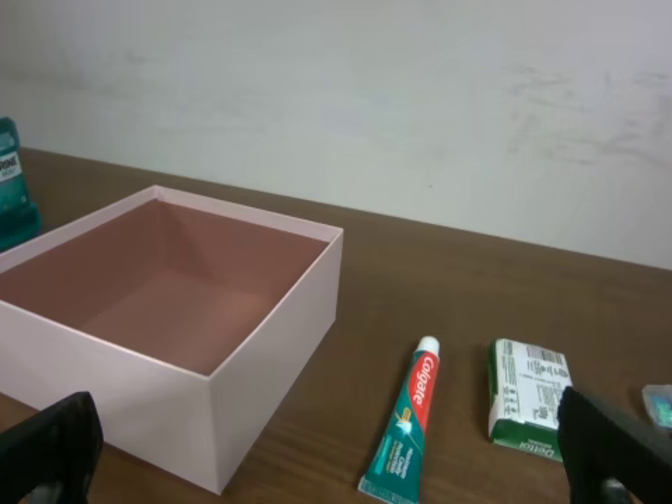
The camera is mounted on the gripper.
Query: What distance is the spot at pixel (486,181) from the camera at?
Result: 58 cm.
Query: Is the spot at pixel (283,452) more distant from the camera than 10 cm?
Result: Yes.
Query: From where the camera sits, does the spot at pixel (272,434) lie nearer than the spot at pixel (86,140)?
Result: Yes.
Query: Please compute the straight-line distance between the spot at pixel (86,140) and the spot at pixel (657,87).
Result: 81 cm.
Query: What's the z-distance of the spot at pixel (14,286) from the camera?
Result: 30 cm.
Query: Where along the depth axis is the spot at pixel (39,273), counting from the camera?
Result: 32 cm.
